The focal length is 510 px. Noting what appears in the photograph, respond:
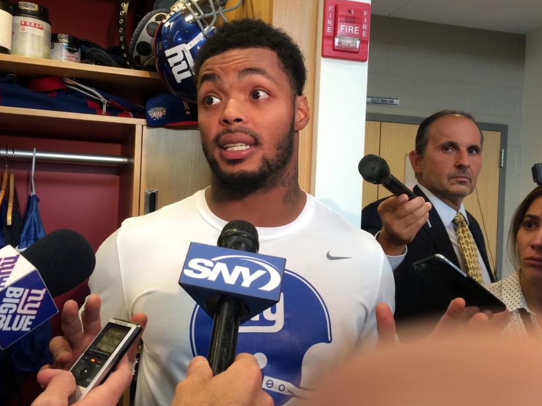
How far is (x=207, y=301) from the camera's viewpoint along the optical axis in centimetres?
63

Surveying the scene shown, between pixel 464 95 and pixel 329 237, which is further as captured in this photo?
pixel 464 95

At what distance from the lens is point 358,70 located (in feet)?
4.76

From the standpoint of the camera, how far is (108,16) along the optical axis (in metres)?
2.26

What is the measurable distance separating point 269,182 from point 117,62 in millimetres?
1123

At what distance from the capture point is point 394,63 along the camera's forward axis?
3.59 m

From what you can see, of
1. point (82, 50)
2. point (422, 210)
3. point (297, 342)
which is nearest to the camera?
point (297, 342)

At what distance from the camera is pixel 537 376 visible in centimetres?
24

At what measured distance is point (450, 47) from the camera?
12.1 ft

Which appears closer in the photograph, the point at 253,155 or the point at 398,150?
the point at 253,155

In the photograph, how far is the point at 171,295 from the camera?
3.48ft

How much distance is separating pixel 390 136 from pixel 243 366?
10.8 ft

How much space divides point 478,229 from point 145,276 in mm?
1472

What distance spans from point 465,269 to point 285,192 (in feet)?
2.95

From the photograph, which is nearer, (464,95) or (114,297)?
(114,297)

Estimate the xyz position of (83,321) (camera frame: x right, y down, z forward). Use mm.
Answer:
(-315, 199, 845)

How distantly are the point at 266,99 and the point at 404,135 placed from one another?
2.67m

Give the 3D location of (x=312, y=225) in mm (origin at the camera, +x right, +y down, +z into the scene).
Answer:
(96, 52, 1176)

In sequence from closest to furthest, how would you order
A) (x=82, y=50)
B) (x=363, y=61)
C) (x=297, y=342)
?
(x=297, y=342) → (x=363, y=61) → (x=82, y=50)

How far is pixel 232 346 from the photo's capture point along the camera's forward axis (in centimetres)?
56

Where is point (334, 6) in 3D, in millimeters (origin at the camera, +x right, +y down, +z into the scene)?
(178, -547, 1409)

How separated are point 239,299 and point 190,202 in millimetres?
652

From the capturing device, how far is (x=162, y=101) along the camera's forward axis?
6.11 ft
